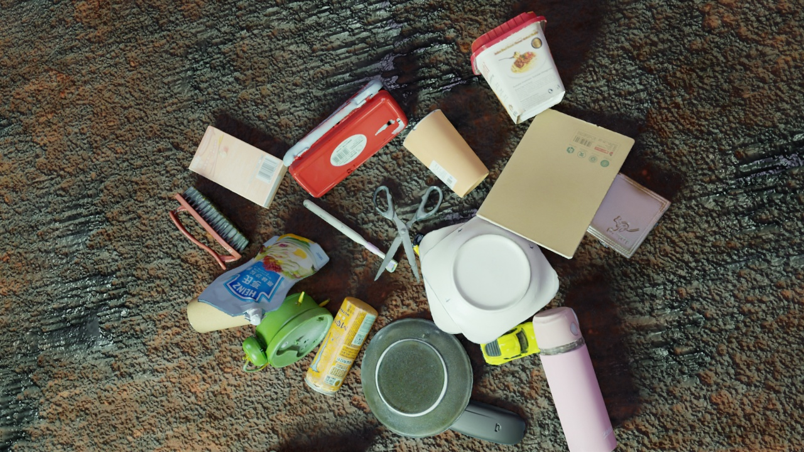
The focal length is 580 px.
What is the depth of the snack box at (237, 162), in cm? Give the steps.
Opposite edges: (198, 146), (279, 186)
Actual span across the line of sight ≈ 15.3 cm
Span in the image = √((279 - 198)² + (186 - 146)²) = 90 px
Distance from the camera = focal length × actual span / span in the image = 580 × 15.3 / 90 = 98.6 cm
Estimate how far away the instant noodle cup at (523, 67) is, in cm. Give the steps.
Opposite edges: (498, 26), (544, 110)
Actual span across the line of sight ≈ 14.1 cm
Span in the image = √((544 - 498)² + (110 - 26)²) = 96 px
Distance from the camera = focal length × actual span / span in the image = 580 × 14.1 / 96 = 85.2 cm
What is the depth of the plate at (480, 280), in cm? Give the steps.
Opposite edges: (423, 280), (559, 280)
Actual span across the line of sight ≈ 19.4 cm
Span in the image = 559 - 423 = 136 px
Distance from the camera = focal length × actual span / span in the image = 580 × 19.4 / 136 = 82.7 cm
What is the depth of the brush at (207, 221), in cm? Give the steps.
Opposite edges: (174, 195), (239, 259)
Actual span across the line of sight ≈ 15.1 cm
Span in the image = √((239 - 174)² + (259 - 195)²) = 91 px
Distance from the camera = focal length × actual span / span in the image = 580 × 15.1 / 91 = 96.2 cm
